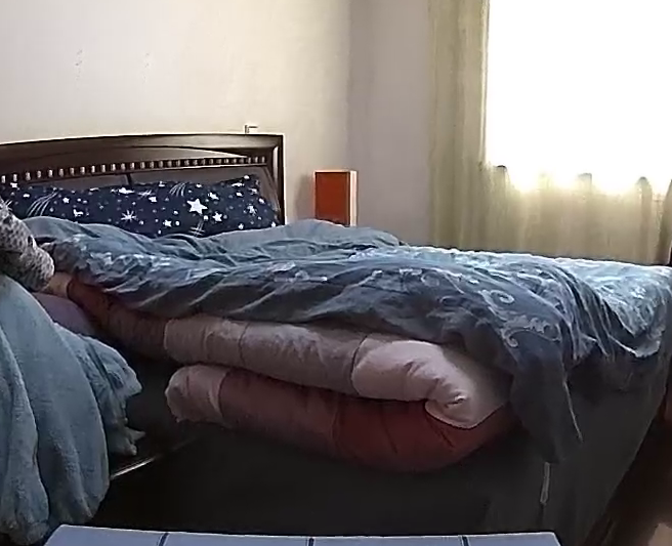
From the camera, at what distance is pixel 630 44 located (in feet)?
9.296

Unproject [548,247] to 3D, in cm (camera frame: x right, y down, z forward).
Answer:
(111.4, -15.9, 320.1)

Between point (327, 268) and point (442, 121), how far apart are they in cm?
278.6

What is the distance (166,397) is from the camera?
39.84 inches

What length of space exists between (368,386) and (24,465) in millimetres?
468

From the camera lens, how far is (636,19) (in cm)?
279.5

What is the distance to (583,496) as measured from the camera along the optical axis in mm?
1068

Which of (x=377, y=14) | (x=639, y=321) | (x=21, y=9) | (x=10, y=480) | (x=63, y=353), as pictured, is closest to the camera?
(x=10, y=480)

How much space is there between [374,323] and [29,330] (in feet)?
1.658

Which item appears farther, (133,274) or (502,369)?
(133,274)

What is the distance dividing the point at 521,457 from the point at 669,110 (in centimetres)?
268.6

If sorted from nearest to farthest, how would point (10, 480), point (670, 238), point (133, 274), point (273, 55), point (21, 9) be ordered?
point (10, 480) < point (133, 274) < point (21, 9) < point (670, 238) < point (273, 55)

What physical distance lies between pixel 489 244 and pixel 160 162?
1.790 m

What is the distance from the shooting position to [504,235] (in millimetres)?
3348

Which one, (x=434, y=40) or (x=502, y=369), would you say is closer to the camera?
(x=502, y=369)

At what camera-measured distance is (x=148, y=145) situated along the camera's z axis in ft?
8.717

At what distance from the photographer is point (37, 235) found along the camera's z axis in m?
1.492

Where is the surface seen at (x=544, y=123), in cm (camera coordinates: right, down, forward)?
(107.7, -82.9, 316.0)

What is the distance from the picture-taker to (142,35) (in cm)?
261.2

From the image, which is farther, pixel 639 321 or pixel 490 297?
pixel 639 321

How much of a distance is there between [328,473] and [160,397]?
1.178 feet

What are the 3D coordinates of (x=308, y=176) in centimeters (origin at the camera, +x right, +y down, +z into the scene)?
(-15.9, -55.5, 358.2)

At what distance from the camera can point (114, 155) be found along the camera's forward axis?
2516 mm
